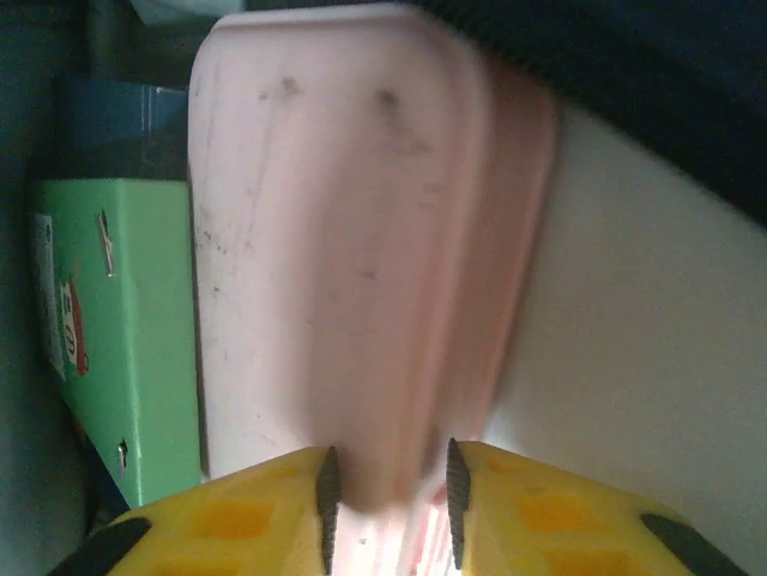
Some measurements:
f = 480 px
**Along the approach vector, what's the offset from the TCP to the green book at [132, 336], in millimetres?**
That'd be 35 mm.

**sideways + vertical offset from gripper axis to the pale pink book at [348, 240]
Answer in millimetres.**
The gripper should go 8 mm left and 43 mm up.

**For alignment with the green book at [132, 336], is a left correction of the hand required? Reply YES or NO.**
YES.

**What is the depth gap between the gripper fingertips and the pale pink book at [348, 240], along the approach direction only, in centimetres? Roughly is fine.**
1 cm ahead.

